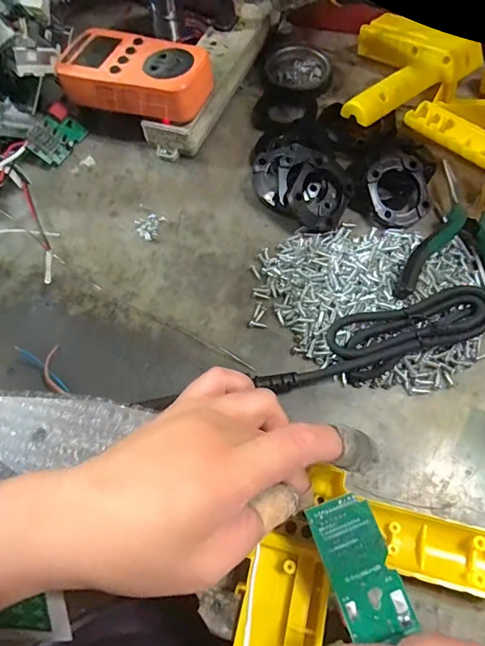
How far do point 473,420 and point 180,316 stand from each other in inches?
8.57

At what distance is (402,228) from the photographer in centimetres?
35.5

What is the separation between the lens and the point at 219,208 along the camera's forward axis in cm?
36.6

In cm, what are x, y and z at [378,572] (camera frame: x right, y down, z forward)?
(6.7, 12.3, 20.9)

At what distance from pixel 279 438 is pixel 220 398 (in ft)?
0.149

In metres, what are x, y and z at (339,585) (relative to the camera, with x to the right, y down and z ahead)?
(0.047, 0.129, 0.207)

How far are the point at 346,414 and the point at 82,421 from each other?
17.0 cm

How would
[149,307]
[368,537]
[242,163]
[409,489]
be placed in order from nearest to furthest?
[368,537] → [409,489] → [149,307] → [242,163]

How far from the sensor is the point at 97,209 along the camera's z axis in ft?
1.208

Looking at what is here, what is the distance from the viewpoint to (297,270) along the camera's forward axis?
0.325 metres

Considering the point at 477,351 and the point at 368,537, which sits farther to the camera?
the point at 477,351

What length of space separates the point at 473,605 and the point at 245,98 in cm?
46.4

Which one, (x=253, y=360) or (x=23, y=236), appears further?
(x=23, y=236)

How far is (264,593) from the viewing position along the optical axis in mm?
239

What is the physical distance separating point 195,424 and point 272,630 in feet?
0.423

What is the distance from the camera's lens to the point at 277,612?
0.765ft

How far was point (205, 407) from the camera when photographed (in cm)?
21.4

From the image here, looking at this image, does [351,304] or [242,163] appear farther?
[242,163]

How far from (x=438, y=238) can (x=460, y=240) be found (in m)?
0.041

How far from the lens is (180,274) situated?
0.337 metres

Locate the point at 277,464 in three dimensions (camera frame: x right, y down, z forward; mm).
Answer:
(15, 61, 182)

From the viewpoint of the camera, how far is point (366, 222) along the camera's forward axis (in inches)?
14.24

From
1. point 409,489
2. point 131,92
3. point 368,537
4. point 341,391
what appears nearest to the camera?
point 368,537
